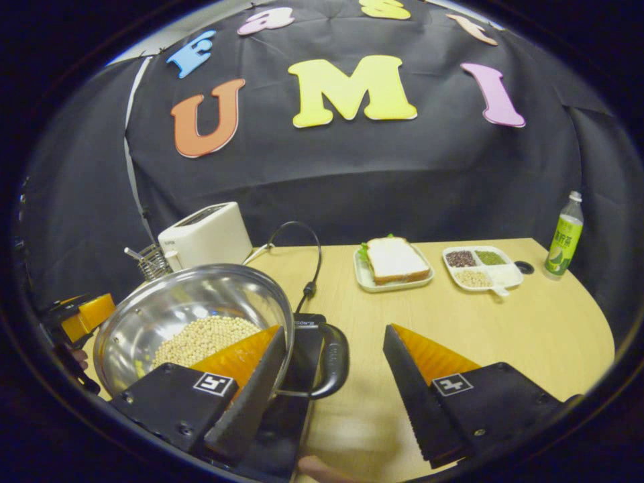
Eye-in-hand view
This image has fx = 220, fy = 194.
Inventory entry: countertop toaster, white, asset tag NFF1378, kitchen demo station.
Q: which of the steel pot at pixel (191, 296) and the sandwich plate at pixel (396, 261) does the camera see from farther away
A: Of the steel pot at pixel (191, 296) and the sandwich plate at pixel (396, 261), the more remote from the camera is the sandwich plate.
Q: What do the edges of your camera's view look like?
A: The edges are dark and rounded, as in a fisheye image.
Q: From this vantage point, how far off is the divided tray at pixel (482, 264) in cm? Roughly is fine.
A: Measured from the camera, the divided tray at pixel (482, 264) is 35 centimeters away.
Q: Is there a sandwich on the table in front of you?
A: Yes
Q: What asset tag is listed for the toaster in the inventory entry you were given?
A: The toaster's asset tag is NFF1378.
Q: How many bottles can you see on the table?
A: One
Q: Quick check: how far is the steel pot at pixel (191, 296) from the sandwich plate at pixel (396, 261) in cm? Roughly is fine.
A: The segment joining the steel pot at pixel (191, 296) and the sandwich plate at pixel (396, 261) has a length of 35 centimeters.
